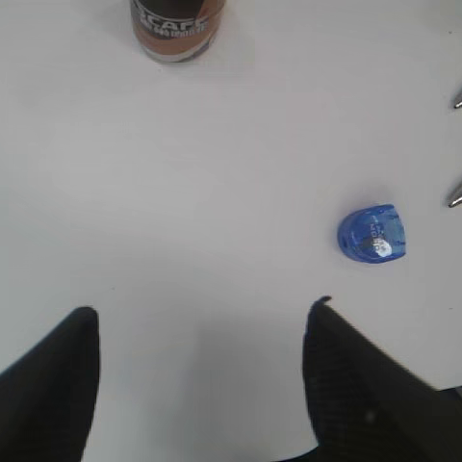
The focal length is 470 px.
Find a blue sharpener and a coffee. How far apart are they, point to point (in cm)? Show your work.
Blue sharpener: pixel (372, 237), depth ~ 30.5 cm
Coffee: pixel (177, 23), depth ~ 25.8 cm
Offset in the image plane ~ 17.1 cm
Depth offset = 30.5 - 25.8 = 4.7 cm
Distance = sqrt(offset in the image plane**2 + depth offset**2) = sqrt(17.1**2 + 4.7**2) = 17.7 cm
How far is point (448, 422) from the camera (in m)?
0.071
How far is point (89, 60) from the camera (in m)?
0.316
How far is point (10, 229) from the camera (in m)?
0.309
